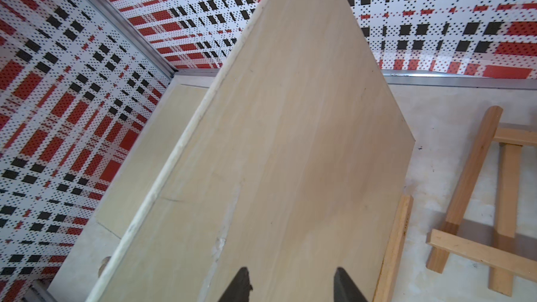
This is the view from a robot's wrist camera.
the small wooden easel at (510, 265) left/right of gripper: right
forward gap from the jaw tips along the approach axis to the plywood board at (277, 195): 6.8 centimetres
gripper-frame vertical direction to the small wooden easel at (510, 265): down
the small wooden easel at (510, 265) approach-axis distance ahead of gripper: 11.3 centimetres
